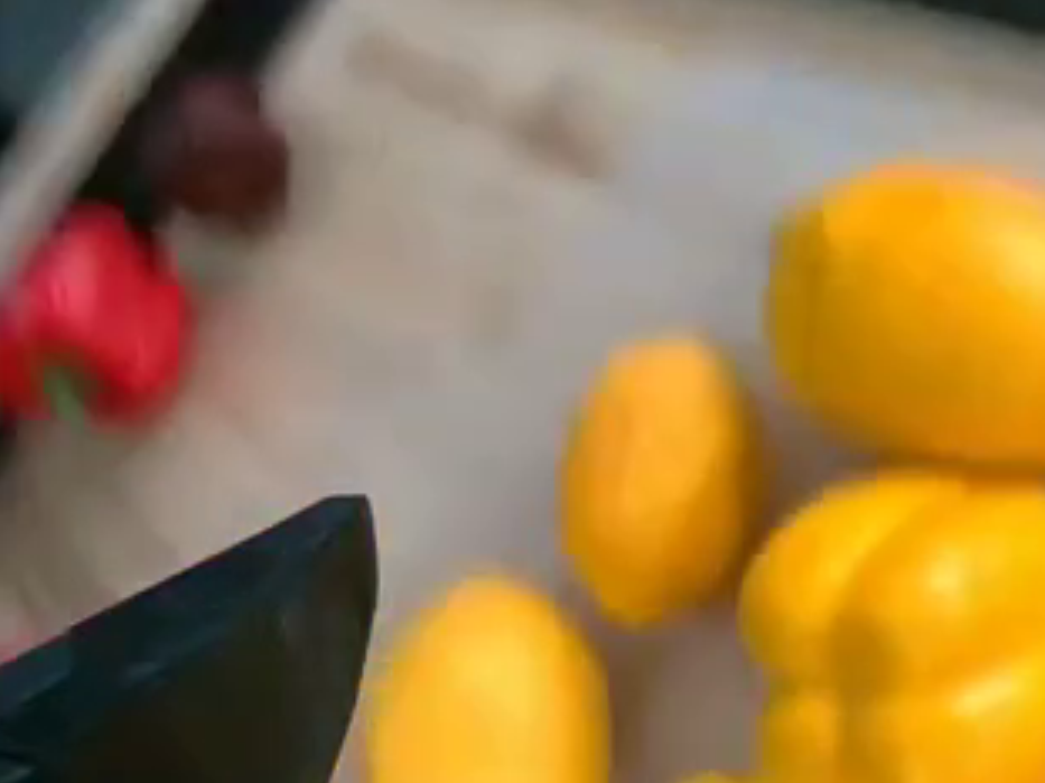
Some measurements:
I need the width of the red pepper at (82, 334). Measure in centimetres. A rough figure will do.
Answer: approx. 7cm
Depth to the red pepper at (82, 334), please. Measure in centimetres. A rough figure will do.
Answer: approx. 44cm
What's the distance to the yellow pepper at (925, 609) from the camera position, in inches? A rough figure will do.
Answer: approx. 8in
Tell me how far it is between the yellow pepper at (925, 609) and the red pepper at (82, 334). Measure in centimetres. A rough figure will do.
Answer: approx. 38cm
